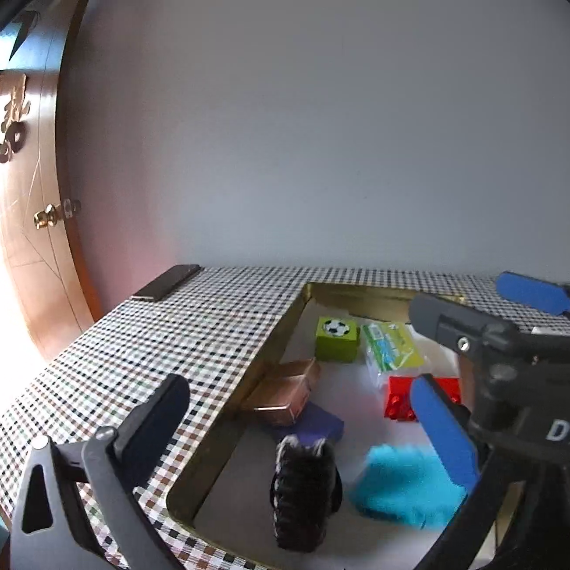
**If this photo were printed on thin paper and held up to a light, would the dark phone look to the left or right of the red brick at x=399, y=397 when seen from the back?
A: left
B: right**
B

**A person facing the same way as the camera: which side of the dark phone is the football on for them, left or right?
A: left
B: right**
B

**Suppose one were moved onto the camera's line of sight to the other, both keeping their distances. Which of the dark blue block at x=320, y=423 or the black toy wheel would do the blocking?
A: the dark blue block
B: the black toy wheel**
B

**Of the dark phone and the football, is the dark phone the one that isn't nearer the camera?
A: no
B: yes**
B

